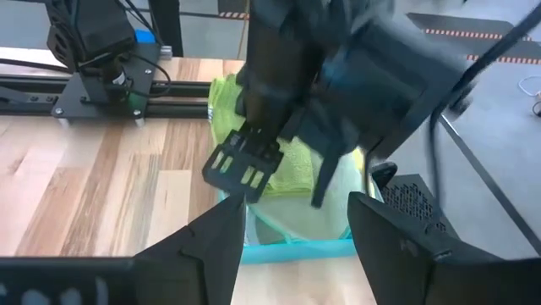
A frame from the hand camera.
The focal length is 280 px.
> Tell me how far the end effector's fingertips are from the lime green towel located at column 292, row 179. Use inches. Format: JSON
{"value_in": 8.9}
